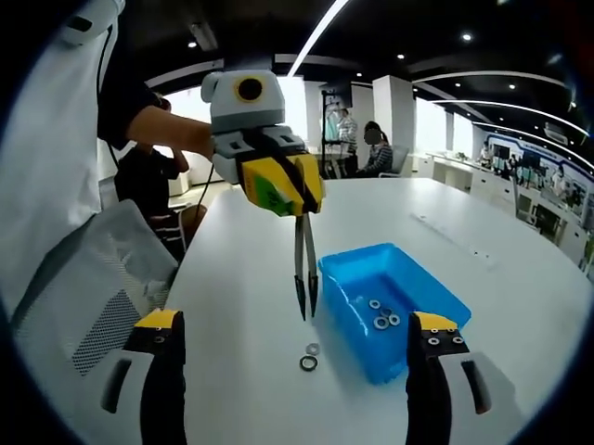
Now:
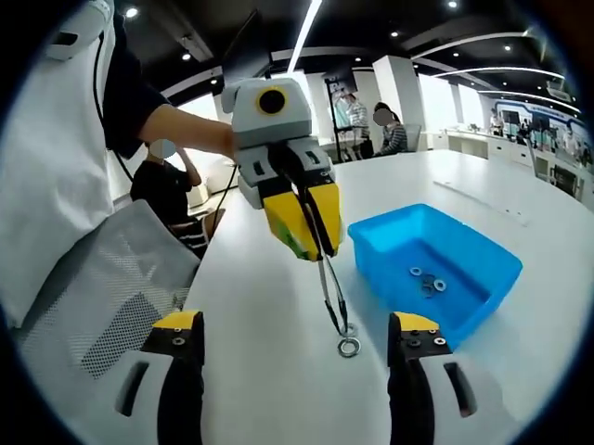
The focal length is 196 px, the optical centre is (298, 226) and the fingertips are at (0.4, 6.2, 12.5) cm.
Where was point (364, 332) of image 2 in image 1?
[323, 352]
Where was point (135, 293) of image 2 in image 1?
[119, 293]
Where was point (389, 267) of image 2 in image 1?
[351, 298]
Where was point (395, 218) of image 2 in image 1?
[363, 255]
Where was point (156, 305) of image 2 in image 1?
[137, 306]
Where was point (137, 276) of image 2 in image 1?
[121, 275]
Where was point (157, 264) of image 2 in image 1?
[139, 264]
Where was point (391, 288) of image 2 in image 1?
[350, 318]
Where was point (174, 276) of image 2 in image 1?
[155, 277]
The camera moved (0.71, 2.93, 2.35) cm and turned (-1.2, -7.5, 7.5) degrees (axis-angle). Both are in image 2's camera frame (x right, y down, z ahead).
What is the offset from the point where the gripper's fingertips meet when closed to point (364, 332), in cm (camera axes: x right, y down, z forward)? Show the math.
Same point in image 1: (323, 352)
Lens distortion: too large to triangulate
Estimated depth ≈ 14.6 cm
Right of the camera ≈ 5.7 cm
Down from the camera ≈ 9.2 cm
From the fingertips = (right, down, depth) - fingertips = (5.7, 9.2, 14.6) - (0.4, 6.2, 12.5) = (5.3, 3.0, 2.1) cm
Between the fingers? no
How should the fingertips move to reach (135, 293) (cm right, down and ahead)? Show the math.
Same point in image 1: (119, 293)
Lens distortion: too large to triangulate
Estimated depth ≈ 19.2 cm
Right of the camera ≈ -22.8 cm
Down from the camera ≈ 9.4 cm
From the fingertips = (right, down, depth) - fingertips = (-22.8, 9.4, 19.2) - (0.4, 6.2, 12.5) = (-23.2, 3.2, 6.7) cm
Between the fingers? no
